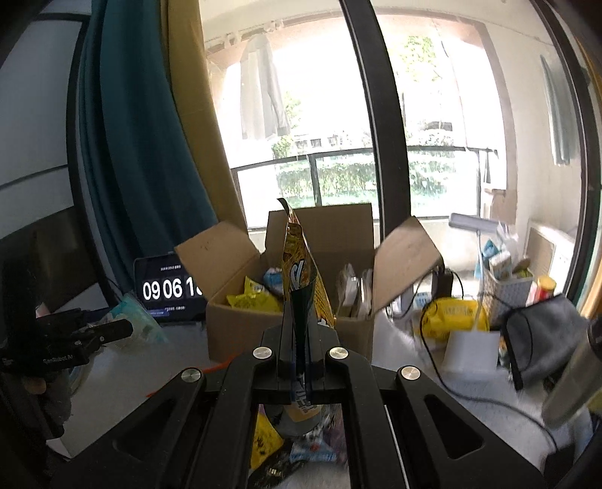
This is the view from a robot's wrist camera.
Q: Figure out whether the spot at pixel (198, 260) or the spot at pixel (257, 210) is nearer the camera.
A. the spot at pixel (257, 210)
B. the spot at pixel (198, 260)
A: B.
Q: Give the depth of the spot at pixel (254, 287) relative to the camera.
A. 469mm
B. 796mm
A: A.
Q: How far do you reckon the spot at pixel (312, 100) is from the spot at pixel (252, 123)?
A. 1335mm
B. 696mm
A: B.
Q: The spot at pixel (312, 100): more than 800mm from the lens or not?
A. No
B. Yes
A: B.
